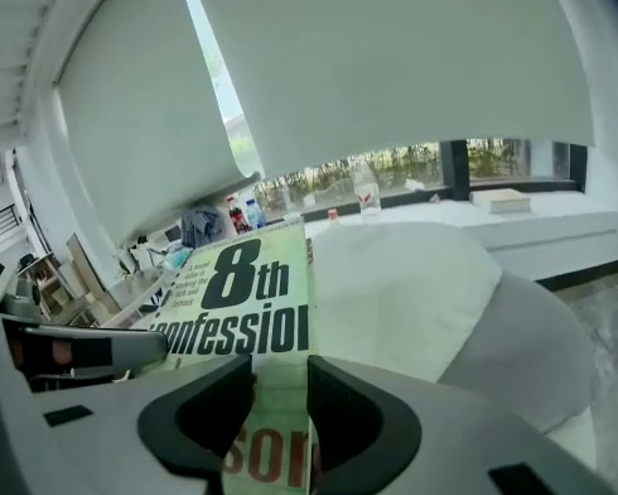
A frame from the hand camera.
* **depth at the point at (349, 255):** 16.7 in
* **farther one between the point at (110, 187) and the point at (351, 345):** the point at (110, 187)
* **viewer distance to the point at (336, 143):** 27.9 in
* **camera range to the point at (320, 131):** 27.4 in
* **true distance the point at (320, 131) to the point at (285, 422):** 32.5 in
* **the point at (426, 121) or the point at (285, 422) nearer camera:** the point at (285, 422)
